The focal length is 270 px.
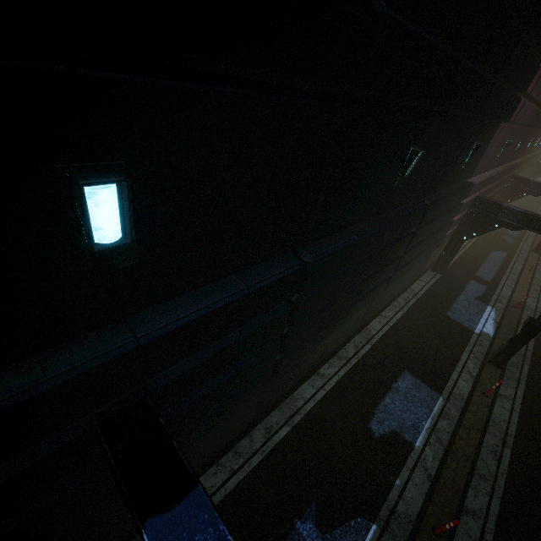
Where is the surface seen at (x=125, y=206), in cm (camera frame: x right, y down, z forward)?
(-113, -50, 211)

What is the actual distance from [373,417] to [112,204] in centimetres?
964

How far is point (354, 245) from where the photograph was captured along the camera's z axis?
5664 mm

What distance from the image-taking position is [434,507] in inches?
276

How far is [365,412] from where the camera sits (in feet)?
28.9

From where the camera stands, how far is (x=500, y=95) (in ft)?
24.4

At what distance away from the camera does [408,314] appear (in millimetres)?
13266

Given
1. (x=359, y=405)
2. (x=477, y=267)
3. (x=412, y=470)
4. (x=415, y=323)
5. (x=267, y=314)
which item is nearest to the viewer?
(x=267, y=314)

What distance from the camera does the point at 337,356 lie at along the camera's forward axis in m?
10.5

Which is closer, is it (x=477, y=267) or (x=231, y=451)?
(x=231, y=451)

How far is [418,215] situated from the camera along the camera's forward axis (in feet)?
26.3

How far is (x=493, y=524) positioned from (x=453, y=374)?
4.72m

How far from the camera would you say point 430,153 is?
21.6 ft

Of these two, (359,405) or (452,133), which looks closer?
(452,133)

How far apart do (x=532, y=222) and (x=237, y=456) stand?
53.8 feet

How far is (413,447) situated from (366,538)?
115 inches

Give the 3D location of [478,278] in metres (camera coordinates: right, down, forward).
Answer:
(13.25, 0.51, 17.27)

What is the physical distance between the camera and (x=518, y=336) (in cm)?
1044

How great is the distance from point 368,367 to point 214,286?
8748 millimetres

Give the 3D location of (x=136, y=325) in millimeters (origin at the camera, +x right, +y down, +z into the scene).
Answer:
(-1441, 596, 2910)

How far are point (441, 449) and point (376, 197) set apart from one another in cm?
807

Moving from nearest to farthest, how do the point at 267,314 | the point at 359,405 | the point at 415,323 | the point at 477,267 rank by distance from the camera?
the point at 267,314 < the point at 359,405 < the point at 415,323 < the point at 477,267

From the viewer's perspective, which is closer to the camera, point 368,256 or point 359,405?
point 368,256
